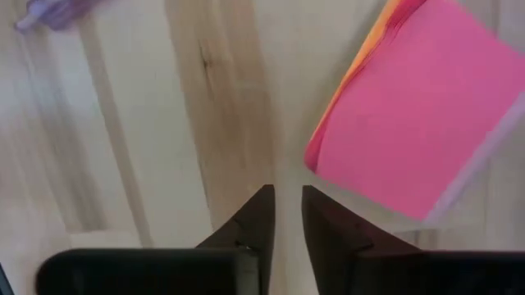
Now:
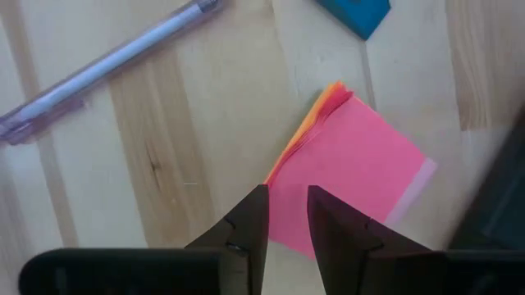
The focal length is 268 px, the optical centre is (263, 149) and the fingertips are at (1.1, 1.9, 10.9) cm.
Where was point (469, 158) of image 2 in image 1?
out of view
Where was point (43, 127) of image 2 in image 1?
[85, 11]
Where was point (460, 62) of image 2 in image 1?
out of view
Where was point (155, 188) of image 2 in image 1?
[207, 90]
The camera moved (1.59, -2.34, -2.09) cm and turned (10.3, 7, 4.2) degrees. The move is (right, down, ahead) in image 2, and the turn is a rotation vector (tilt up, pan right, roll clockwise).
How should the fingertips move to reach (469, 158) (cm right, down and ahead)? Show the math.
Same point in image 1: out of view, so can't triangulate
Depth ~ 14.3 cm
Right of the camera ~ 11.2 cm
Down from the camera ~ 0.5 cm
From the fingertips = (right, down, depth) - fingertips = (11.2, 0.5, 14.3) - (1.1, 1.9, 10.9) = (10.1, -1.4, 3.4) cm
If I closed now, would that point be between the fingertips? no
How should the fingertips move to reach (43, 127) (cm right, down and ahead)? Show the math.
Same point in image 1: (85, 11)
Lens distortion: small
Without the rotation = (85, 11) rotated by (-10.3, -7, -4.2) degrees = (40, 72)
Shift in y = 72 - 127 = -55 px
Pixels from centre = 72 - 149 = -77 px
Depth = (focal length * move down - pixels from centre * move ahead) / shift = (268 * (-2.34) - (-77) * (-2.09)) / (-55) = (-627.12 - 160.93) / (-55) = -788.05 / (-55) = 14.3 cm
Right of the camera ~ -11.9 cm
Down from the camera ~ -1.2 cm
From the fingertips = (right, down, depth) - fingertips = (-11.9, -1.2, 14.3) - (1.1, 1.9, 10.9) = (-13.0, -3.1, 3.4) cm
If I closed now, would that point be between the fingertips? no
